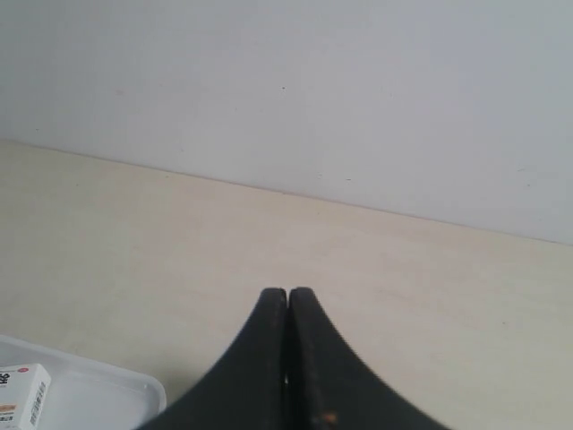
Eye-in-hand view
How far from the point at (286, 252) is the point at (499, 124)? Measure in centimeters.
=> 28.6 centimeters
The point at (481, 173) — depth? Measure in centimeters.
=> 53.6 centimeters
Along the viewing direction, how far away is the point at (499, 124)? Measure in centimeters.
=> 49.0 centimeters
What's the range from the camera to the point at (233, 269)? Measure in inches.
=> 21.4 inches
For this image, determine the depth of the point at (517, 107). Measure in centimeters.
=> 47.1 centimeters
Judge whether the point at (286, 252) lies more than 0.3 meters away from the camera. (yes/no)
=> yes
